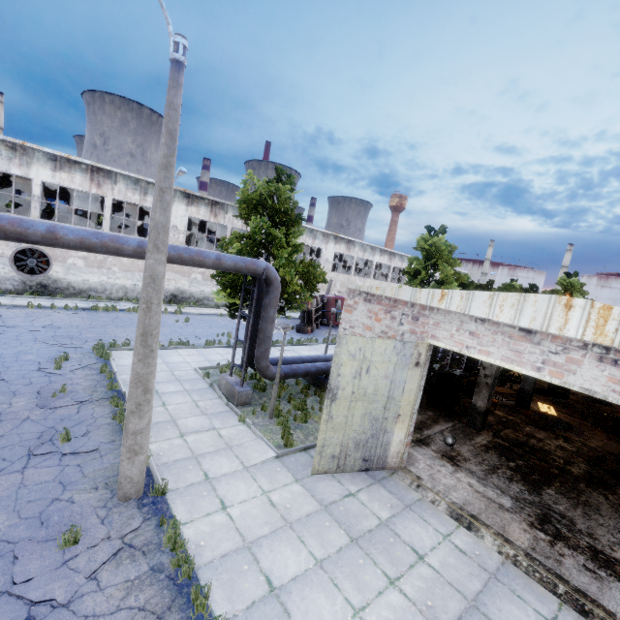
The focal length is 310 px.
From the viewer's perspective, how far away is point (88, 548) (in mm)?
5379

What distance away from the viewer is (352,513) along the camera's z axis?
7.24m

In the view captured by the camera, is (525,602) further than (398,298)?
No

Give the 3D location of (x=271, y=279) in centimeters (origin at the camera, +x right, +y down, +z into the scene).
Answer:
(-139, -111, 1124)

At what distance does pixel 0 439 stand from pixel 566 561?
13.5m

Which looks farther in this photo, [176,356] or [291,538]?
[176,356]

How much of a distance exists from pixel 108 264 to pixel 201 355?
14373mm

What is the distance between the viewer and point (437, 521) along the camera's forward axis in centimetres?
748

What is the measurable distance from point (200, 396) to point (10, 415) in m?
5.17

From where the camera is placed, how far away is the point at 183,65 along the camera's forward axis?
18.1 ft

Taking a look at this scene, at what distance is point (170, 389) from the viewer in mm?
11734

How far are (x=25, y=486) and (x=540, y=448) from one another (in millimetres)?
16143

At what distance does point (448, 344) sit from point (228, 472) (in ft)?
21.6

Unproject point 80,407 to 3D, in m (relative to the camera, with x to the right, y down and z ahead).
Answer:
(-7.06, 3.00, 9.55)

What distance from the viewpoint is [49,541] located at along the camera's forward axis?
5391mm

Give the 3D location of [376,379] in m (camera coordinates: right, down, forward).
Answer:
(1.77, 1.85, 8.27)

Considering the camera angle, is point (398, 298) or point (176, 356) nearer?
point (398, 298)

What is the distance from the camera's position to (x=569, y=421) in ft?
51.9

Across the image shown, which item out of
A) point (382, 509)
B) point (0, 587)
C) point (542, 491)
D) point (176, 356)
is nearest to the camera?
point (0, 587)

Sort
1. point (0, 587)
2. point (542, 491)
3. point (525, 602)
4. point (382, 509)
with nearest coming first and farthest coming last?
point (0, 587)
point (525, 602)
point (382, 509)
point (542, 491)

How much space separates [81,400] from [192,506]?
5817 mm

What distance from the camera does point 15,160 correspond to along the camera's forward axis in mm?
20078

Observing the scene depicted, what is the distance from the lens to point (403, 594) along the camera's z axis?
5.58m
